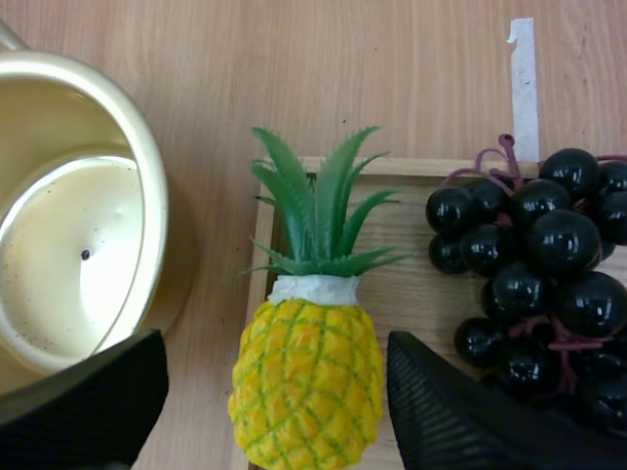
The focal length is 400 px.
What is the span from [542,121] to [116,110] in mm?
200

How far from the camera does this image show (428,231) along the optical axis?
19.1 cm

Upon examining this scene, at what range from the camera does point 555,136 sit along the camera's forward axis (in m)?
0.198

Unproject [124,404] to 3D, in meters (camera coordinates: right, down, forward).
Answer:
(-0.044, 0.040, 0.093)

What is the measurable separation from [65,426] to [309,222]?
0.096 metres

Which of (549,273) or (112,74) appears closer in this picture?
(549,273)

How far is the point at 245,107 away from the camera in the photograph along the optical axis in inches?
9.15

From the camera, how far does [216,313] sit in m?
0.211

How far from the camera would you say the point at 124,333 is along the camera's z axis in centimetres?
14.1

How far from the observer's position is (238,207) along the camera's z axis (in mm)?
221

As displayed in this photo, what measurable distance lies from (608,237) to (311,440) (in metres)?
0.128

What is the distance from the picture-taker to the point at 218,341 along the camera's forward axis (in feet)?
0.683

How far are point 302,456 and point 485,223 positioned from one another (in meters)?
0.109

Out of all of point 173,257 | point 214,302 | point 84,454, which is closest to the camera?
point 84,454

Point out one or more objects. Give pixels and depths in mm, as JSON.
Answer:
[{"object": "grapes", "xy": [544, 256], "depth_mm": 128}, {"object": "pineapple", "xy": [309, 385], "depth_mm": 132}]

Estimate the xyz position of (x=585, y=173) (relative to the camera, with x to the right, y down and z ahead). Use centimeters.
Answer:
(10.2, -2.3, 14.6)

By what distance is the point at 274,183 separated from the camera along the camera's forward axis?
149 mm

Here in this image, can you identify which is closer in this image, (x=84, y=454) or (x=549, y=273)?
(x=84, y=454)
